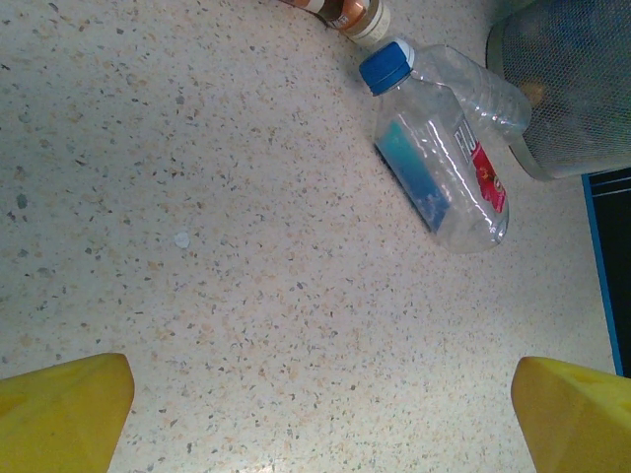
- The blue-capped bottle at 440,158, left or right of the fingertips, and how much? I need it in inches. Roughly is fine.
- Right by 3 in.
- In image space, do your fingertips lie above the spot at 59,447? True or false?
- True.
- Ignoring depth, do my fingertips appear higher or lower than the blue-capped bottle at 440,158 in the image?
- Lower.
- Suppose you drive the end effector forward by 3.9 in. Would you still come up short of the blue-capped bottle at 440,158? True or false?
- True.
